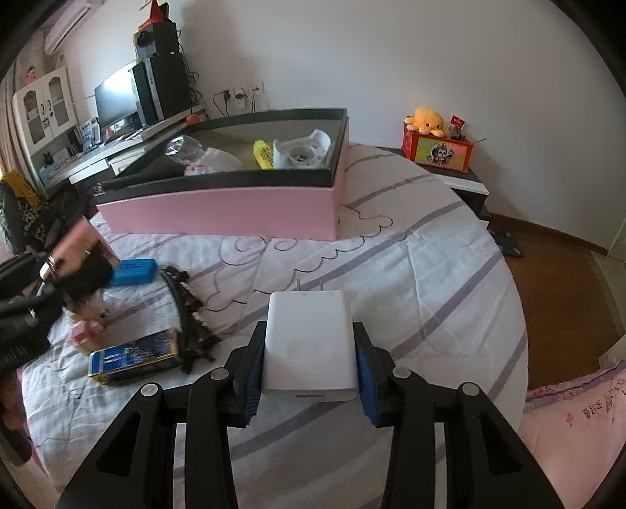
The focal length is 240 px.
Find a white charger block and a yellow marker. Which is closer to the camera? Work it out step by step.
White charger block: pixel (309, 361), depth ≈ 9.0 cm
Yellow marker: pixel (261, 150), depth ≈ 28.1 cm
Comparison: 9.0 < 28.1
Answer: white charger block
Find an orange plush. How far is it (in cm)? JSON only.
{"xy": [427, 121], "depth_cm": 81.1}
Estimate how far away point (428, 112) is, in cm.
79.5
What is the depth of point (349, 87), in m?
0.918
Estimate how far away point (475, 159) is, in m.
1.015
